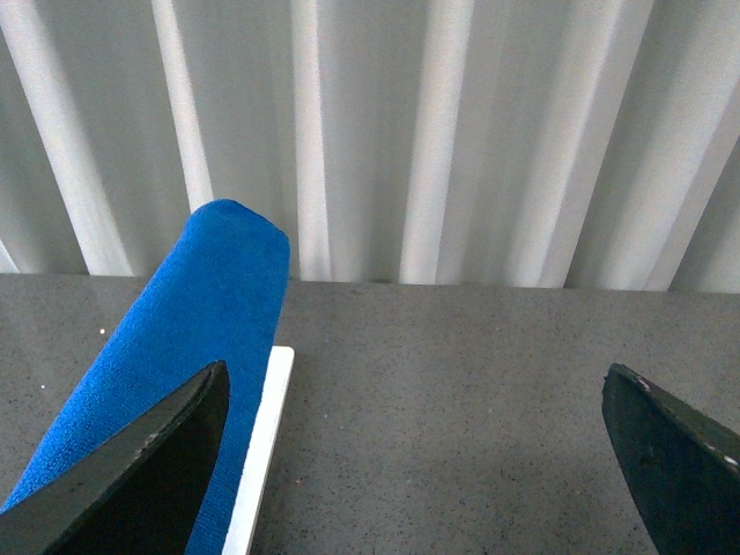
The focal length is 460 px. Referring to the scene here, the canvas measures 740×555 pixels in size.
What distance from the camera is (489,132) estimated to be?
57.4cm

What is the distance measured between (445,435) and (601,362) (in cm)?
22.8

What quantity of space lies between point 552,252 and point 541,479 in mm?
331

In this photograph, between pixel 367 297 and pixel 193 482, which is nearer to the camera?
pixel 193 482

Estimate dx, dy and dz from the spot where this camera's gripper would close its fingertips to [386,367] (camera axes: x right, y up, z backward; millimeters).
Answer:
(10, -70, -409)

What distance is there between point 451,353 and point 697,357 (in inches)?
11.69

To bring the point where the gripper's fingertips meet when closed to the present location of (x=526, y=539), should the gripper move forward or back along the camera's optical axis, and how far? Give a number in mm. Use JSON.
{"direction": "forward", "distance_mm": 247}

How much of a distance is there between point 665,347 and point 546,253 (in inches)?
7.19

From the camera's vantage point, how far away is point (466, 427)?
0.440 m

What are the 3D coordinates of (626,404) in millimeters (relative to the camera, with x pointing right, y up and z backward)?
(52, -24, -92)

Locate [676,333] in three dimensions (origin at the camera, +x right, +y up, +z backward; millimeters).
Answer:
(394, -63, -586)

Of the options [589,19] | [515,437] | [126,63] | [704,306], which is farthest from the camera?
[704,306]

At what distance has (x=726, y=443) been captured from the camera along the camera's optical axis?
7.4 centimetres

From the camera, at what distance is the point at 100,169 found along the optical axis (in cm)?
56.8

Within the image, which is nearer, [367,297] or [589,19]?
[589,19]

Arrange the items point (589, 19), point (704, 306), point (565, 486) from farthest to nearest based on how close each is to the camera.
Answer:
1. point (704, 306)
2. point (589, 19)
3. point (565, 486)

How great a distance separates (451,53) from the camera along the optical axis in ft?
1.630

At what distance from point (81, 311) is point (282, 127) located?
0.346 meters

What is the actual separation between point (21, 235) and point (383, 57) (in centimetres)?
54.8

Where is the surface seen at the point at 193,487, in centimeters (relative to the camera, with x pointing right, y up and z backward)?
(-3.3, -3.8, -8.6)

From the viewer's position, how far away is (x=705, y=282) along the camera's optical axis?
0.709 m

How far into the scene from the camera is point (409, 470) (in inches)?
15.65

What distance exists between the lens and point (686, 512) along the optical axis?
7.7 centimetres

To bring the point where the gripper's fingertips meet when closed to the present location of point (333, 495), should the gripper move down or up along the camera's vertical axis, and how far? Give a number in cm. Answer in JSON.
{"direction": "down", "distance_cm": 15.1}

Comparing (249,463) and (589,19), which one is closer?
(249,463)

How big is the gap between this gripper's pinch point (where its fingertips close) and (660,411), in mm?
48

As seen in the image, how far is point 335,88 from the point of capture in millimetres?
516
